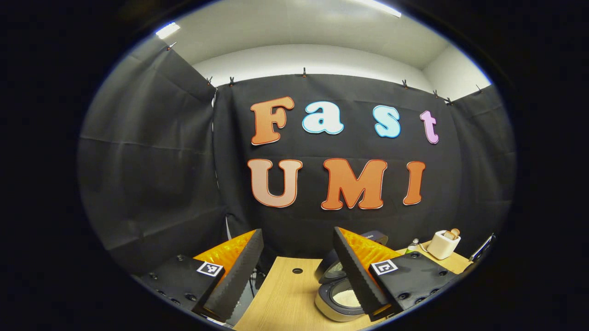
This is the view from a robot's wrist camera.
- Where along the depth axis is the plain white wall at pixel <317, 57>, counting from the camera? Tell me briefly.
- It's 85.5 cm away.
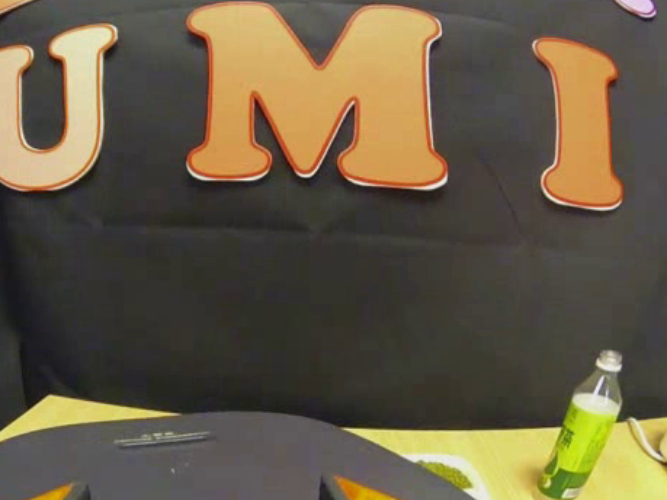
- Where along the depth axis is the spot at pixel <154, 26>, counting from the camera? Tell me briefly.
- It's 61.8 cm away.
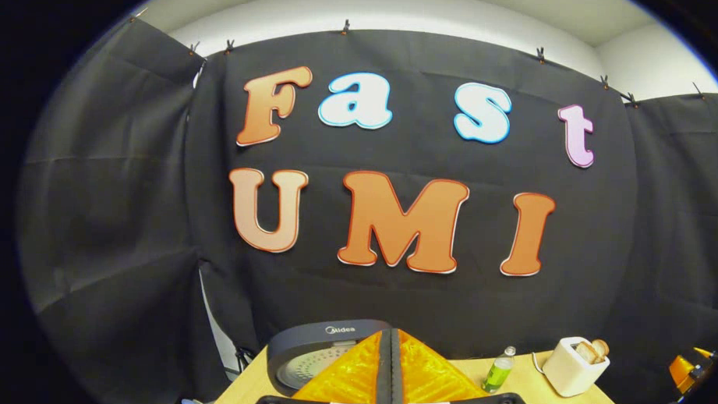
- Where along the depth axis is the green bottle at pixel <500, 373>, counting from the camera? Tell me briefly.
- It's 44.4 cm away.
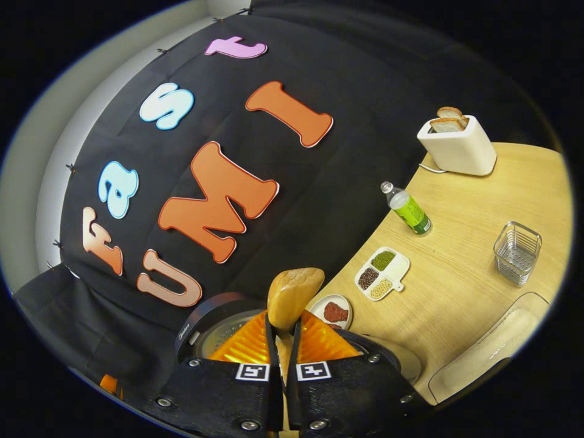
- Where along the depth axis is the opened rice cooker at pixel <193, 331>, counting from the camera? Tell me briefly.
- It's 20.1 cm away.
